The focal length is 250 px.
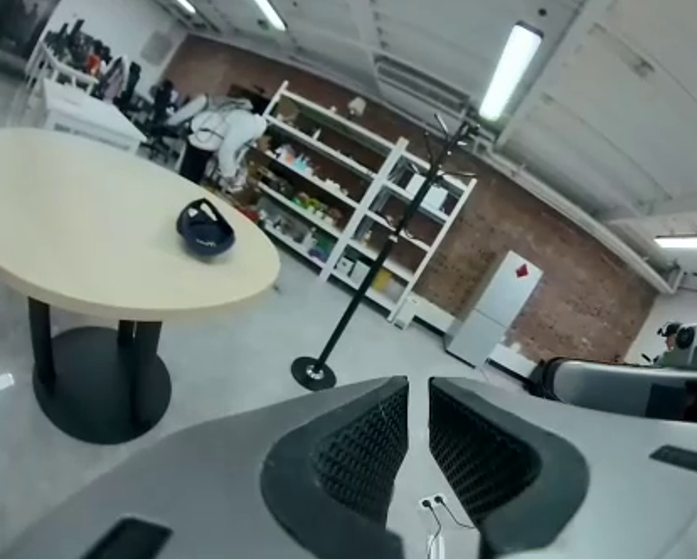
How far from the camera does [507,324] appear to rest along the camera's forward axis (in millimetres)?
2682

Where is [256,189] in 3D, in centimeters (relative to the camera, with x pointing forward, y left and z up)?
(365.3, 138.4, 128.2)

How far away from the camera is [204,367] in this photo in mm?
1244

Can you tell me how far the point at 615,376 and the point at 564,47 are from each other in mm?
2076

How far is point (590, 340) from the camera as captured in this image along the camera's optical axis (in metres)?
2.84

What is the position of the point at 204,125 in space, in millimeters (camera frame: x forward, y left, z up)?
(1905, 1287, 1244)

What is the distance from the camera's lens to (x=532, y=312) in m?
3.10

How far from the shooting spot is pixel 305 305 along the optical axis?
242.0 cm

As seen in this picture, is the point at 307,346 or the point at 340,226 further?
the point at 340,226

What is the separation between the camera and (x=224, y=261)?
2.163 ft

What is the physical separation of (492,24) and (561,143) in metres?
1.58

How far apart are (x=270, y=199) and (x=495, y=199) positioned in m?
3.36

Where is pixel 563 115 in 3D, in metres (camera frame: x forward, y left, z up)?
(1.582, -2.002, 1.610)

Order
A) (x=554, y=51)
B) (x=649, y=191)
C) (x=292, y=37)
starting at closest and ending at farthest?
(x=554, y=51), (x=649, y=191), (x=292, y=37)

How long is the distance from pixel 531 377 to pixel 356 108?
4634 millimetres

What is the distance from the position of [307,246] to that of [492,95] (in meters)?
2.73

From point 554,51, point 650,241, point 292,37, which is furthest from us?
point 292,37

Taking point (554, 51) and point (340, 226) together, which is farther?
point (340, 226)

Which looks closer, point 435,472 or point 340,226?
point 435,472

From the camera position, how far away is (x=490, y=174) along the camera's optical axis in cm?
302.8

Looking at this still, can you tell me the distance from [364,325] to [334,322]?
389 mm

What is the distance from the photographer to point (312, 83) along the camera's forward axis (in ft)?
11.95

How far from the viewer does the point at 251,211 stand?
2459 mm
